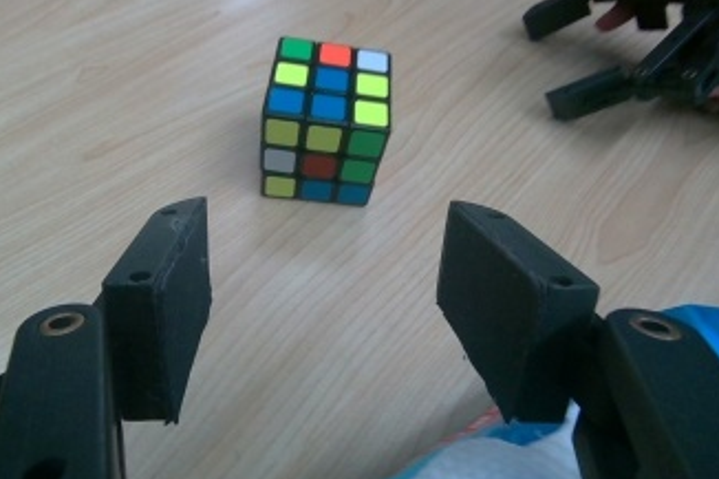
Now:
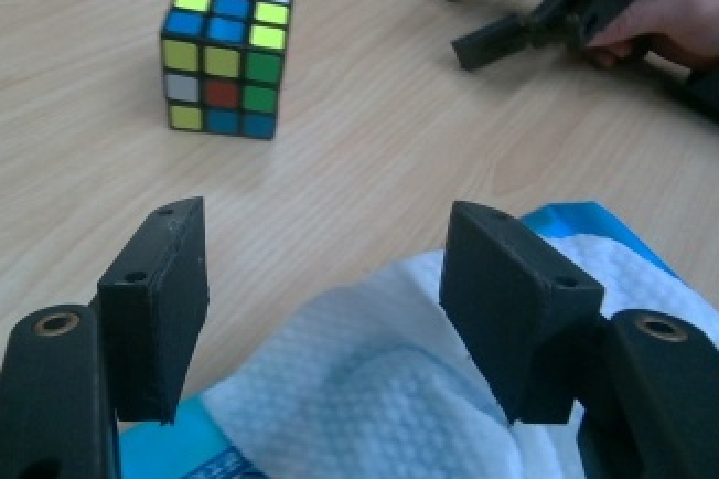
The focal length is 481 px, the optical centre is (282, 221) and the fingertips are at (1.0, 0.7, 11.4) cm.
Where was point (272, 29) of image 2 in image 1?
[374, 104]
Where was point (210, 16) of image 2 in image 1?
[311, 91]
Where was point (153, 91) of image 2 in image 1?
[244, 155]
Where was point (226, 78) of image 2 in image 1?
[326, 152]
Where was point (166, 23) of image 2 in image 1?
[267, 100]
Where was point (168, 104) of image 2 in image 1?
[263, 175]
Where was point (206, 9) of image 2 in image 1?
[306, 83]
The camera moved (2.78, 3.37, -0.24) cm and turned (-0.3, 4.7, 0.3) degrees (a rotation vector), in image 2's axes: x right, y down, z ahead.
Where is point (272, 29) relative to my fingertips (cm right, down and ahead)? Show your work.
Same point in image 1: (374, 104)
Lens distortion: small
With the camera's turn undone = (374, 104) rotated by (0.3, -4.7, -0.3) degrees = (333, 102)
Disparity in y = 102 − 29 = 73 px
Pixels from centre = 102 − 221 = -119 px
Depth = (focal length × move down − pixels from centre × move ahead) ÷ disparity = (481 × 3.37 − (-119) × (-0.24)) ÷ 73 = (1620.97 − 28.56) ÷ 73 = 1592.41 ÷ 73 = 21.8 cm
Right of the camera = (x − centre x) × depth ÷ focal length = (272 − 282) × 21.8 ÷ 481 = -0.5 cm
Down from the camera = (y − centre y) × depth ÷ focal length = (29 − 221) × 21.8 ÷ 481 = -8.7 cm
Offset = (right, down, depth) − fingertips = (-0.5, -8.7, 21.8) − (1.0, 0.7, 11.4) = (-1.5, -9.4, 10.4) cm
Between the fingers? no
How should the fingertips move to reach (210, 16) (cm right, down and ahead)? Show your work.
Same point in image 1: (311, 91)
Lens distortion: small
With the camera's turn undone = (311, 91) rotated by (0.3, -4.7, -0.3) degrees = (271, 88)
Disparity in y = 88 − 16 = 72 px
Pixels from centre = 88 − 221 = -133 px
Depth = (focal length × move down − pixels from centre × move ahead) ÷ disparity = (481 × 3.37 − (-133) × (-0.24)) ÷ 72 = (1620.97 − 31.92) ÷ 72 = 1589.05 ÷ 72 = 22.1 cm
Right of the camera = (x − centre x) × depth ÷ focal length = (210 − 282) × 22.1 ÷ 481 = -3.3 cm
Down from the camera = (y − centre y) × depth ÷ focal length = (16 − 221) × 22.1 ÷ 481 = -9.4 cm
Offset = (right, down, depth) − fingertips = (-3.3, -9.4, 22.1) − (1.0, 0.7, 11.4) = (-4.3, -10.1, 10.7) cm
Between the fingers? no
